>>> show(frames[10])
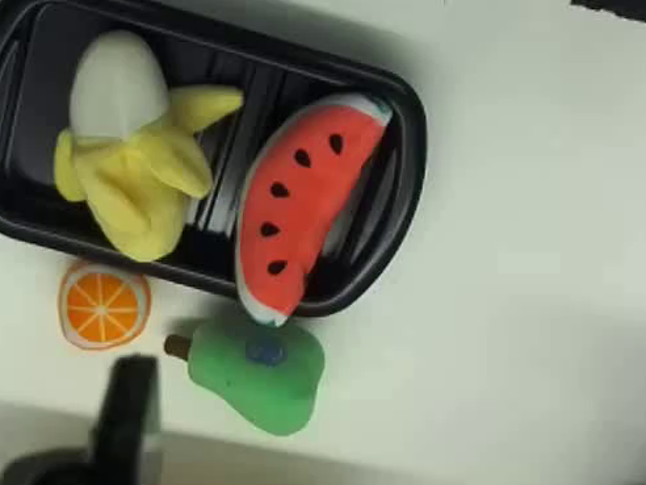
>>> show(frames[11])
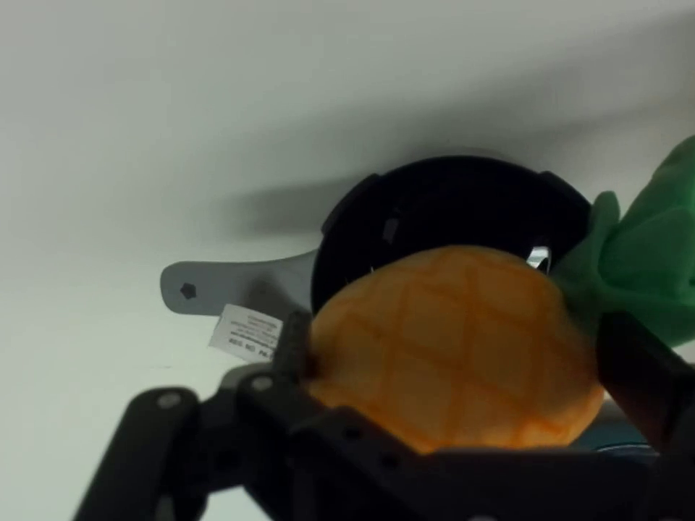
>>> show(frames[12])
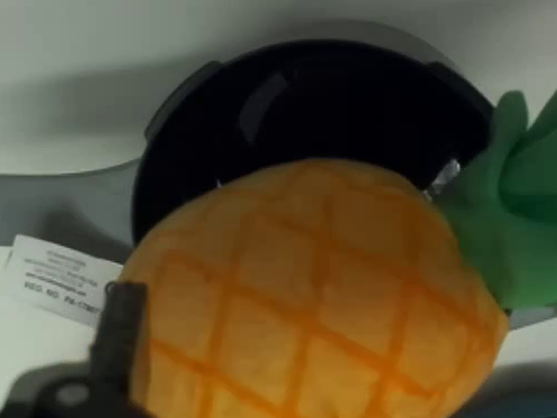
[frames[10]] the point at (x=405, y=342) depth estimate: 0.61 m.
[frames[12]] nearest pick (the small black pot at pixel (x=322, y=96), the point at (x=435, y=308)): The point at (x=435, y=308).
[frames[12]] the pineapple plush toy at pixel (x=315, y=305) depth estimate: 0.18 m.
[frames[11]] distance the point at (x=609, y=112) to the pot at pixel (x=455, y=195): 0.12 m.
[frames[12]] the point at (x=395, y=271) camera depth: 0.18 m.
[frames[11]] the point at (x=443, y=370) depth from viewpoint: 0.14 m.
